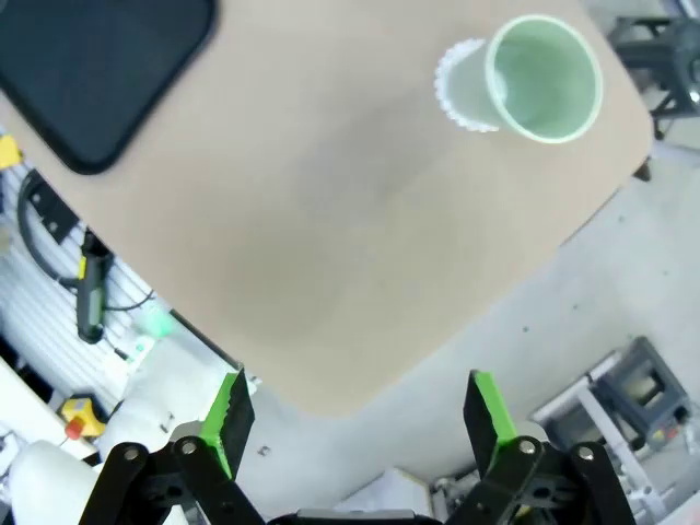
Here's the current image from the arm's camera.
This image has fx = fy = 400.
Weighing pixel (428, 277) against pixel (407, 481) for camera distance, the nearer is pixel (428, 277).
From where the picture was taken, pixel (353, 453) is about 6 ft away.
The estimated depth of pixel (552, 419) from the camera is 6 ft.
Relative to the camera, pixel (323, 436) sits at a depth of 6 ft.
The distance from pixel (552, 419) to pixel (216, 245) is 6 ft.
